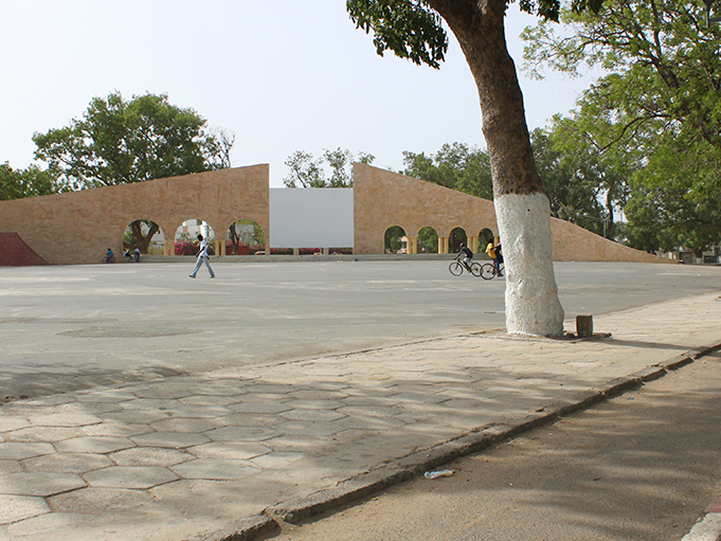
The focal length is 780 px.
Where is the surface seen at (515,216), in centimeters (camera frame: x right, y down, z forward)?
(193, -68, 970)

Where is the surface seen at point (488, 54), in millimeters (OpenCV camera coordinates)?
(1576, -2657, 9493)

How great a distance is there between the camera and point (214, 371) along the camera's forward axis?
291 inches

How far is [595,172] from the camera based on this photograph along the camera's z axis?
255 feet

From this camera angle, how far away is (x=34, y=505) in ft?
11.9

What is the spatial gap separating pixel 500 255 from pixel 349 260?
92.2 feet

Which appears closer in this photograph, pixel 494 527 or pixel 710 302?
pixel 494 527

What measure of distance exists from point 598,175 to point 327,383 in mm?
75847

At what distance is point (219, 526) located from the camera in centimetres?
341

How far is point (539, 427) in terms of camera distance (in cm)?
538

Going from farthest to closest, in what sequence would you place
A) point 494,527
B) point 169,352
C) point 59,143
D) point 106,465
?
point 59,143
point 169,352
point 106,465
point 494,527

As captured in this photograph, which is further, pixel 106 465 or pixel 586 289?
pixel 586 289

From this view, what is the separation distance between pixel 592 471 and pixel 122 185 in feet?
186

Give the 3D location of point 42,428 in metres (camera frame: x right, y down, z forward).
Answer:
(-1.98, 0.98, 5.04)

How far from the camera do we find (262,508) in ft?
11.9

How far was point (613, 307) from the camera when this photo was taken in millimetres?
15656

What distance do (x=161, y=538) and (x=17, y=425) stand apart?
7.51ft

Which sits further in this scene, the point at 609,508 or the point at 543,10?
the point at 543,10

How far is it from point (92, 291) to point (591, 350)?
13813 millimetres

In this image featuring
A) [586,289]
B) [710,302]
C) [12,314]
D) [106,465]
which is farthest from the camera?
[586,289]

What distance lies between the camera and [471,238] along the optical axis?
60674mm

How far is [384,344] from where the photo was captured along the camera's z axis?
371 inches

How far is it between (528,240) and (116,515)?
706 centimetres
